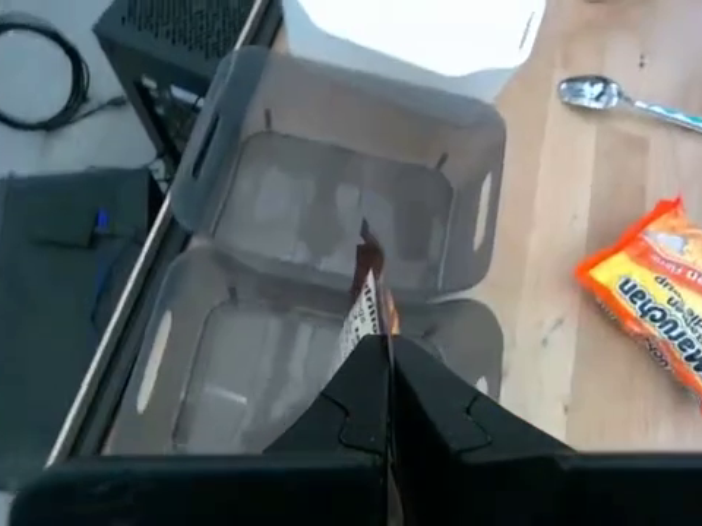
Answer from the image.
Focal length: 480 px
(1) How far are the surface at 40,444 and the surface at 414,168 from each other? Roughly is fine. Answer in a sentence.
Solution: In the real scene, the surface at 40,444 and the surface at 414,168 are separated by 60 centimetres, point to point.
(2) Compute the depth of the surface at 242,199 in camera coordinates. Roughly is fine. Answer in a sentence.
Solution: Along the camera's viewing axis, the surface at 242,199 is 36 centimetres out.
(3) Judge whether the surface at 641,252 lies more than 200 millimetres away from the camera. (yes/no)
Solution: yes
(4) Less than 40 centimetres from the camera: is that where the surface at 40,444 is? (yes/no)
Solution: no
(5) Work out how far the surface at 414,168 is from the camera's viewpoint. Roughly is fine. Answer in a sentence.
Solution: The surface at 414,168 sits 39 centimetres from the camera.
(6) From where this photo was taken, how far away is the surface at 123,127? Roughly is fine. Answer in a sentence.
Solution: The surface at 123,127 has a depth from the camera of 131 centimetres.
